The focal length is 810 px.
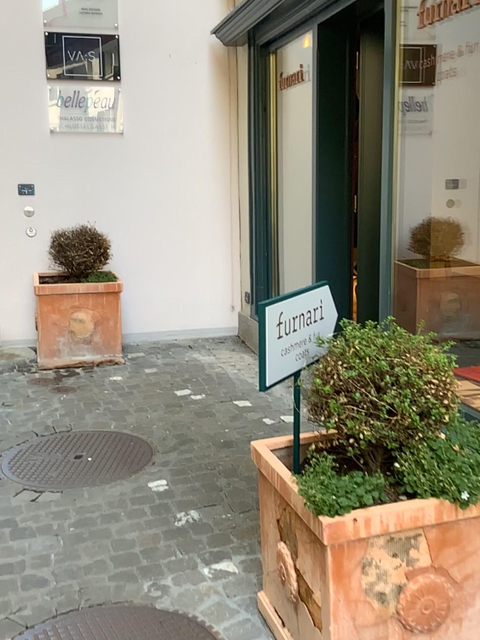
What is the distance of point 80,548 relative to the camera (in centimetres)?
292

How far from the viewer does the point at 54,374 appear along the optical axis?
499 centimetres

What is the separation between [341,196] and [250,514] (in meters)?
2.03

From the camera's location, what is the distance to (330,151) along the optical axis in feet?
14.6

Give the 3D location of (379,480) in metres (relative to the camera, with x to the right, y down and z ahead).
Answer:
(0.35, 0.40, 2.01)

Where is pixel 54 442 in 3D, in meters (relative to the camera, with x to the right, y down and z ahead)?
(-0.90, 0.59, 3.93)

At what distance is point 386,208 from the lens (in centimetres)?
360

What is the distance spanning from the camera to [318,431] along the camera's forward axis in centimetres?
215

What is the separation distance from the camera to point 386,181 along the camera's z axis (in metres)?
3.55

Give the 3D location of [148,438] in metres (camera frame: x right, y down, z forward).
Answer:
(-0.45, 0.58, 3.96)

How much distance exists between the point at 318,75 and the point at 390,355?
281 cm

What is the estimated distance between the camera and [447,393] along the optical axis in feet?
6.89

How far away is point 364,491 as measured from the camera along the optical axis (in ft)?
6.41

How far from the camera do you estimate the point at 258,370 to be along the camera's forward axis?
2.07m
